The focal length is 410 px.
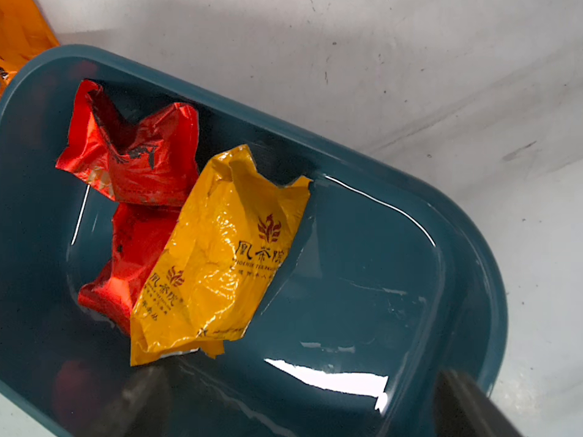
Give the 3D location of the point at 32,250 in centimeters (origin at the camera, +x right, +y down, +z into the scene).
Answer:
(-14.9, 1.5, 24.7)

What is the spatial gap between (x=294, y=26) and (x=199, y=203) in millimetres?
105

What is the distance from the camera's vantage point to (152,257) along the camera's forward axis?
0.217 m

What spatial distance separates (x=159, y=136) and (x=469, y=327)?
16.2 centimetres

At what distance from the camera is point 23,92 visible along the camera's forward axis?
198 millimetres

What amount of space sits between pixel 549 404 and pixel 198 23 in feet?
0.850

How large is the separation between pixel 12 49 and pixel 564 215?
0.314 metres

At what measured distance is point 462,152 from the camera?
199 mm

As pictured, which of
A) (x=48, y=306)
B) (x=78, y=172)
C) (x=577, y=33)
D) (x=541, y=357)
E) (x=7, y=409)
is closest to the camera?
(x=577, y=33)

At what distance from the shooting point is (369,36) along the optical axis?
20.4 cm

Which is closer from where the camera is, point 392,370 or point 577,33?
point 577,33

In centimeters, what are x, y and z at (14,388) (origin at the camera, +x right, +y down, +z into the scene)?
(-13.4, 7.5, 21.6)

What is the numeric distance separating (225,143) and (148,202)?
0.164 ft

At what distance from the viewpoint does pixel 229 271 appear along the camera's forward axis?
184mm

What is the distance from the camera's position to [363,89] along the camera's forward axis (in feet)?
0.684

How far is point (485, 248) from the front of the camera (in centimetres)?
14.3

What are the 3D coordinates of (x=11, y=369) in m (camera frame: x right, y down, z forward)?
(-0.141, 0.069, 0.223)

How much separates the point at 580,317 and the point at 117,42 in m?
0.287

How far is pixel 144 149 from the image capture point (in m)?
0.199

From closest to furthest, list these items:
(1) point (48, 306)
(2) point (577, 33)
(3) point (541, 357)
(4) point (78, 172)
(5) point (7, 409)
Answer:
(2) point (577, 33), (3) point (541, 357), (4) point (78, 172), (1) point (48, 306), (5) point (7, 409)

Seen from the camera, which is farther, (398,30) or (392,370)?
(392,370)

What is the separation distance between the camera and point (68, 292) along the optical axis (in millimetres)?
268

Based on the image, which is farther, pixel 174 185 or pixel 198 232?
pixel 174 185
